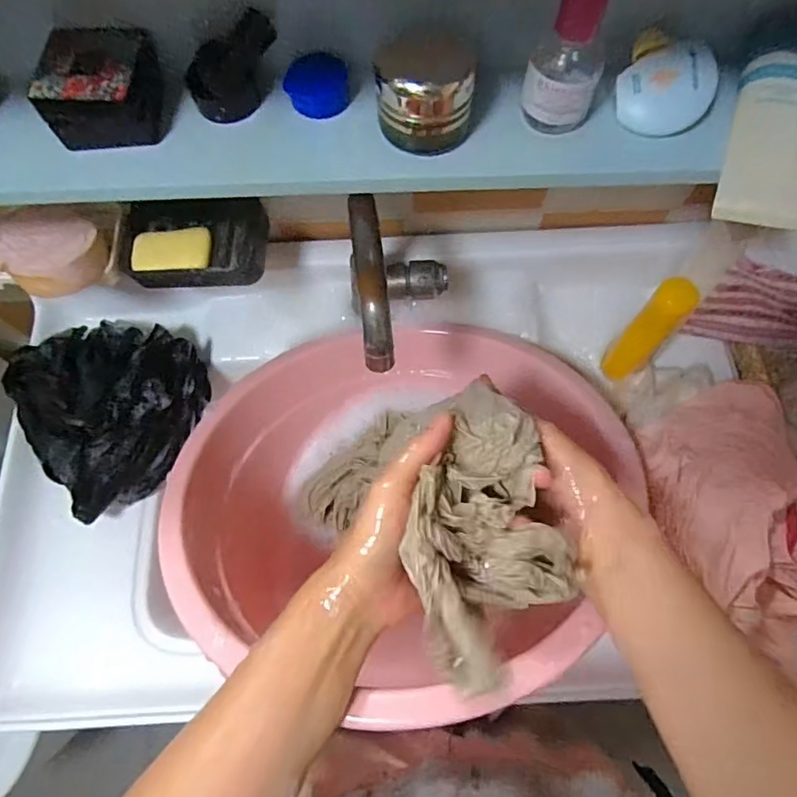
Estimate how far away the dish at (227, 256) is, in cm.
54.5
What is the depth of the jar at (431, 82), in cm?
37.7
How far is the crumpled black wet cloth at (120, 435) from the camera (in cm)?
58.1
